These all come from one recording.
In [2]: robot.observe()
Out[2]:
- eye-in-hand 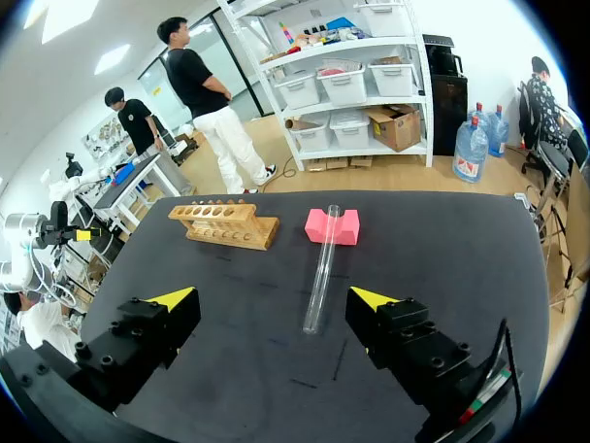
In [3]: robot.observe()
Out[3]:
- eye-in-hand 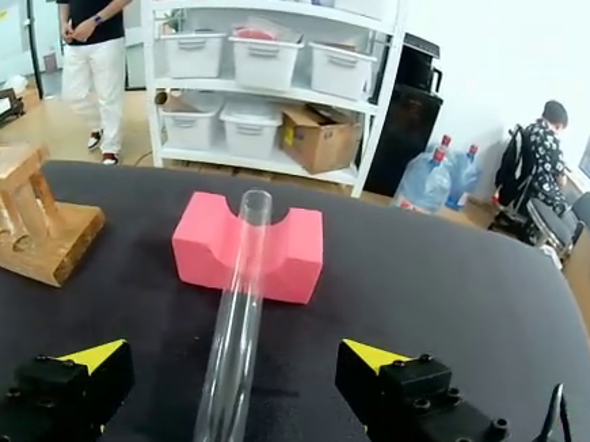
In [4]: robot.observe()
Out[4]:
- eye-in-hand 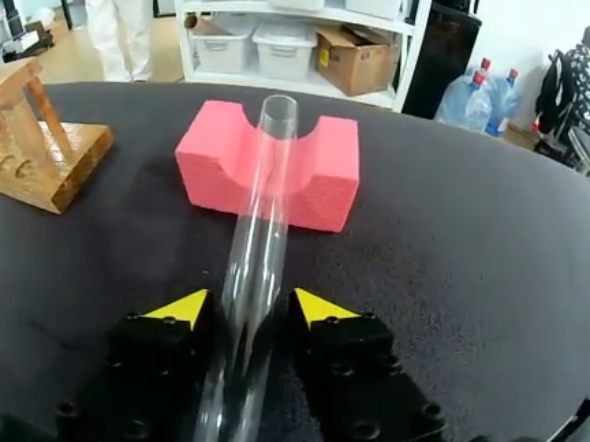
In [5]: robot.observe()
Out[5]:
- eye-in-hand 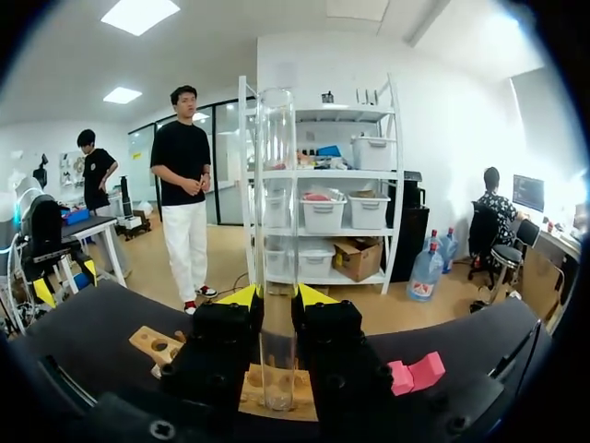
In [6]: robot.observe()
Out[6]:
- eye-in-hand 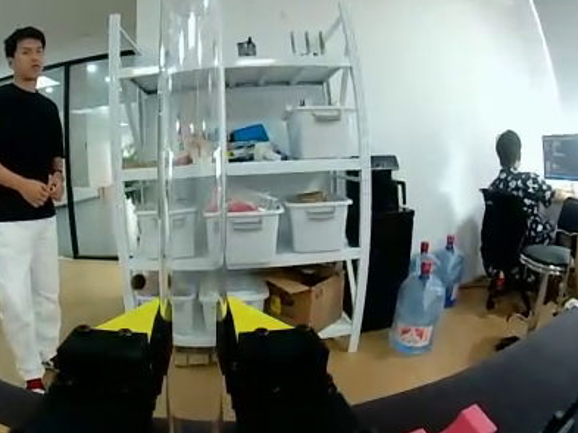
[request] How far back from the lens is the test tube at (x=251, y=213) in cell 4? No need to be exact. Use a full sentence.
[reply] The camera sees the test tube at (x=251, y=213) in cell 4 at a depth of 119 mm.
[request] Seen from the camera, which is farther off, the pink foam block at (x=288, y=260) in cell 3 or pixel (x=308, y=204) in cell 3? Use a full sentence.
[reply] Seen from the camera, of the pink foam block at (x=288, y=260) in cell 3 and pixel (x=308, y=204) in cell 3 the further one is pixel (x=308, y=204) in cell 3.
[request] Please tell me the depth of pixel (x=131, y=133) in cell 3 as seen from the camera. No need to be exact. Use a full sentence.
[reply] The camera is separated from pixel (x=131, y=133) in cell 3 by 1923 mm.
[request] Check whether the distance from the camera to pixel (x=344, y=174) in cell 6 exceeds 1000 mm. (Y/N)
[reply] Y
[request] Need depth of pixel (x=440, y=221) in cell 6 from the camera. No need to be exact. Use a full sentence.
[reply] The z-distance from the camera to pixel (x=440, y=221) in cell 6 is 2074 mm.
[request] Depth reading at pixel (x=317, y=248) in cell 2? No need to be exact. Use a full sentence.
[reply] The distance from the camera to pixel (x=317, y=248) in cell 2 comes out to 339 mm.
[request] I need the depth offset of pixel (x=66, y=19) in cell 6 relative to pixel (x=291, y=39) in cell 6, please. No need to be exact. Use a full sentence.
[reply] The range offset of pixel (x=66, y=19) in cell 6 beyond pixel (x=291, y=39) in cell 6 is 687 mm.
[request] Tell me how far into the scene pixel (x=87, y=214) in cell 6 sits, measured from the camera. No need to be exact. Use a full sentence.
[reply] The distance from the camera to pixel (x=87, y=214) in cell 6 comes out to 2971 mm.
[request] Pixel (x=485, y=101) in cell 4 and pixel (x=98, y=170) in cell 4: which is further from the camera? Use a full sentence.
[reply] Between pixel (x=485, y=101) in cell 4 and pixel (x=98, y=170) in cell 4, the more distant from the lens is pixel (x=485, y=101) in cell 4.
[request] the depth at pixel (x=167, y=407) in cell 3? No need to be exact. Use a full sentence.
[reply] The depth of pixel (x=167, y=407) in cell 3 is 104 mm.
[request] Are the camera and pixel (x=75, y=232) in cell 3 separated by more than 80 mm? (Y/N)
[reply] Y
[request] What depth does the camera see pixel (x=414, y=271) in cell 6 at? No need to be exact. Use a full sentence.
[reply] Seen from the camera, pixel (x=414, y=271) in cell 6 lies at a depth of 1625 mm.
